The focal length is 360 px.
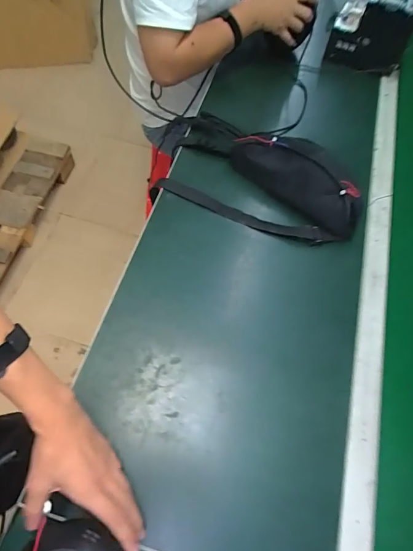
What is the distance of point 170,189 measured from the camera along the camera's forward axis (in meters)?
0.699

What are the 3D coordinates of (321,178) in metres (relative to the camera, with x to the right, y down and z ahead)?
(0.206, -0.173, 0.640)

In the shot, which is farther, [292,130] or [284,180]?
[292,130]

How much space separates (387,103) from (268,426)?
768 mm

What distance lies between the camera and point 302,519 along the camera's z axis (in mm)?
453

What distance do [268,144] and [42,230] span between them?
1.167m

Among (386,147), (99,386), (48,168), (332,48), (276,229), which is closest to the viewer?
(99,386)

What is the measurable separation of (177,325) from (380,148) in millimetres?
575

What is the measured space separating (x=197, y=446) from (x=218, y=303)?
21.7cm

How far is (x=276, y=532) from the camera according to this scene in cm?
44.6

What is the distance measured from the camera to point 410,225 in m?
0.983

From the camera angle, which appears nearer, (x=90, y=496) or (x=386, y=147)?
(x=90, y=496)

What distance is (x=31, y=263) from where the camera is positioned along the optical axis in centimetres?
146.9

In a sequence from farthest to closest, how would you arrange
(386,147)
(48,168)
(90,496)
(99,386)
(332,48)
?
1. (48,168)
2. (332,48)
3. (386,147)
4. (99,386)
5. (90,496)

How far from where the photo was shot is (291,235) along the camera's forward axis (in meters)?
0.652

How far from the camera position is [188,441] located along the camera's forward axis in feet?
1.609

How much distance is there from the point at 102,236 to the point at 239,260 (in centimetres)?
105.2

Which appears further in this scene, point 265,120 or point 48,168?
point 48,168

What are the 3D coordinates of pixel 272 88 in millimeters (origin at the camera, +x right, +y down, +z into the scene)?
(162, -457, 877)

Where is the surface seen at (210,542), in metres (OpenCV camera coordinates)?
(0.005, 0.327, 0.439)

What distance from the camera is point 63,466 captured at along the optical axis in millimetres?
380

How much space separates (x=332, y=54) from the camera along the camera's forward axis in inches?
35.09

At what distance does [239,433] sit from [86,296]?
1.097 m
